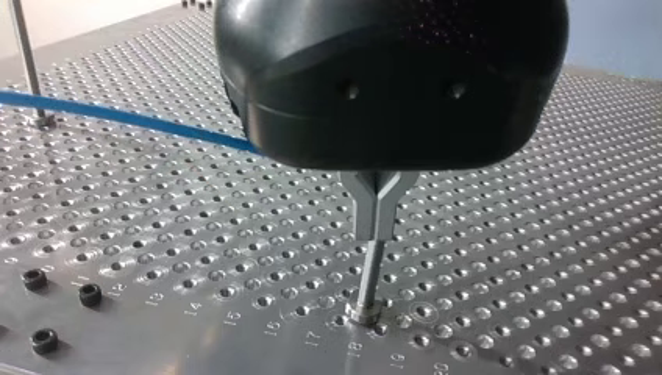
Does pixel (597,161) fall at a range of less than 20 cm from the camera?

No.

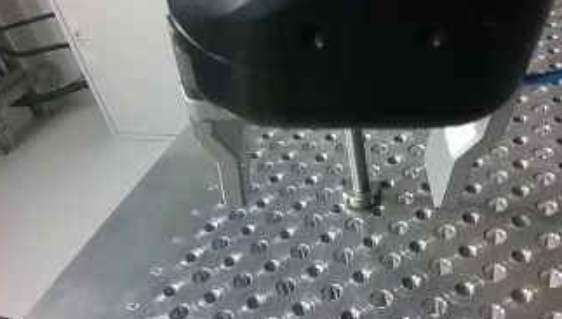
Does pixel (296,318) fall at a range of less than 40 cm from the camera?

Yes.

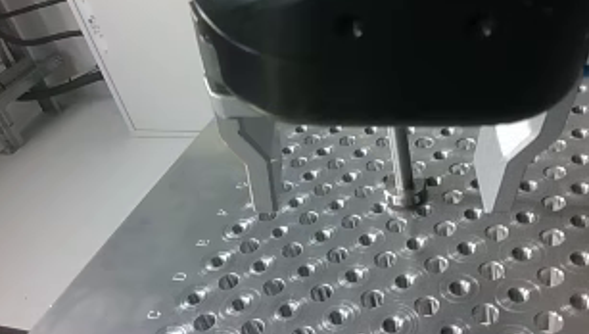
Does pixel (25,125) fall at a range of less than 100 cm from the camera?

No.

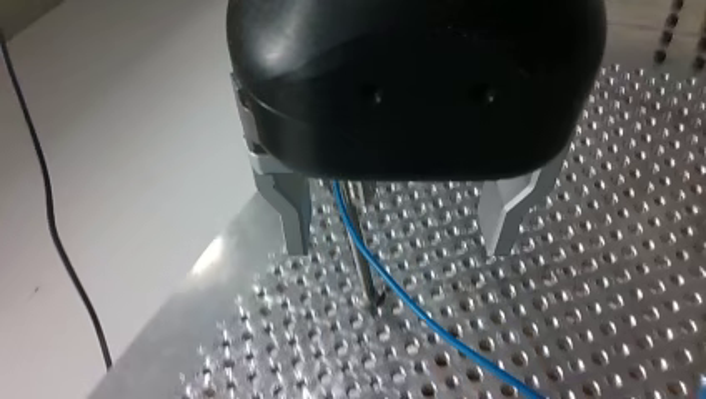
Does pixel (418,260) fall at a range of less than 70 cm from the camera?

Yes.

